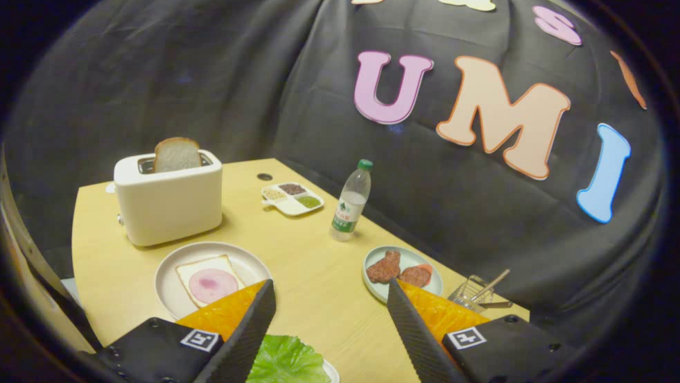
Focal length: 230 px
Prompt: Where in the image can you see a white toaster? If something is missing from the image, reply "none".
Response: (167, 204)

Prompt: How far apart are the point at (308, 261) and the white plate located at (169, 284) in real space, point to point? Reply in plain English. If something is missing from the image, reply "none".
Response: That's roughly 0.291 m.

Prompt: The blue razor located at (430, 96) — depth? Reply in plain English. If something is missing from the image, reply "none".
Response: none

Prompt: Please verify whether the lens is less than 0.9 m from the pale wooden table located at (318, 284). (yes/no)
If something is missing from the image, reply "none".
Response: yes

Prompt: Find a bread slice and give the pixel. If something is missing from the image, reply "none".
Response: (193, 270)

